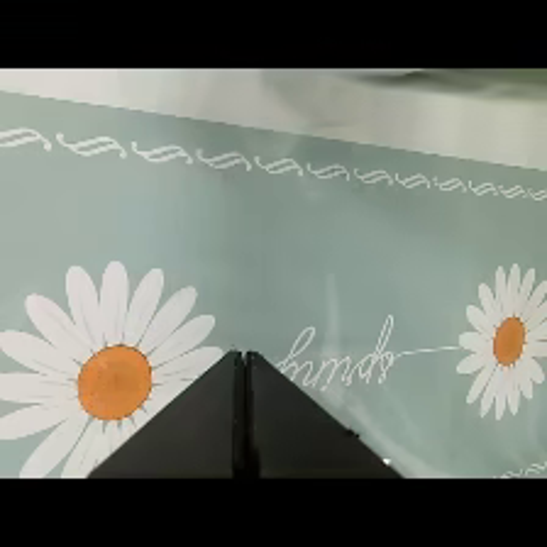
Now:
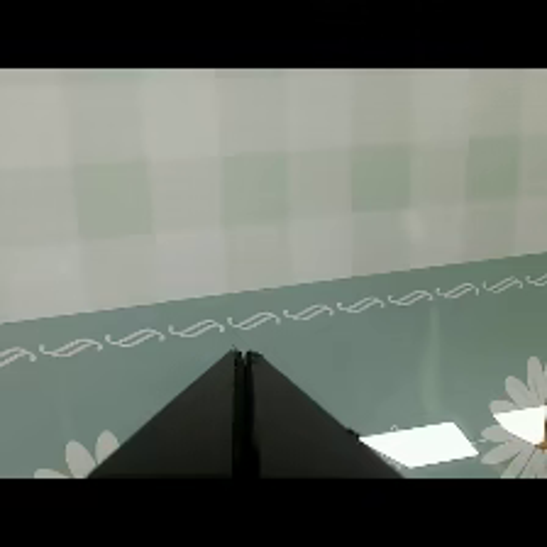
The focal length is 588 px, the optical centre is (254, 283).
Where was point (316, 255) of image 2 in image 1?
[339, 111]
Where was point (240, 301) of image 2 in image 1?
[269, 141]
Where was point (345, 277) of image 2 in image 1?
[362, 142]
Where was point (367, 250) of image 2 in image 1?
[382, 120]
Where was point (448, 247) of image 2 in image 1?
[444, 138]
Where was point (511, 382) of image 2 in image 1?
[483, 289]
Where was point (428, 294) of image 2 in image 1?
[426, 180]
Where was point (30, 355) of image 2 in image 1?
[44, 145]
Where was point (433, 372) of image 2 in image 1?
[425, 264]
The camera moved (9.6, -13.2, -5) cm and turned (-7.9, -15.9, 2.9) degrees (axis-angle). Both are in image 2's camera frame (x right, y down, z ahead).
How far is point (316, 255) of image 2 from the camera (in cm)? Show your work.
Match in image 1: (339, 111)
Lens distortion: small
With the camera's turn undone = (339, 111) rotated by (7.9, 15.9, -2.9) degrees = (515, -10)
Disparity in y = -10 - 255 = -265 px
Pixels from centre = -10 - 283 = -293 px
Depth = (focal length · move down - pixels from centre · move ahead) / disparity = (588 · (-13.2) - (-293) · (-5)) / (-265) = (-7761.6 - 1465) / (-265) = -9226.6 / (-265) = 34.8 cm
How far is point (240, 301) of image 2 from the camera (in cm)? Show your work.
Match in image 1: (269, 141)
Lens distortion: small
With the camera's turn undone = (269, 141) rotated by (7.9, 15.9, -2.9) degrees = (432, 37)
Disparity in y = 37 - 301 = -264 px
Pixels from centre = 37 - 283 = -246 px
Depth = (focal length · move down - pixels from centre · move ahead) / disparity = (588 · (-13.2) - (-246) · (-5)) / (-264) = (-7761.6 - 1230) / (-264) = -8991.6 / (-264) = 34.1 cm
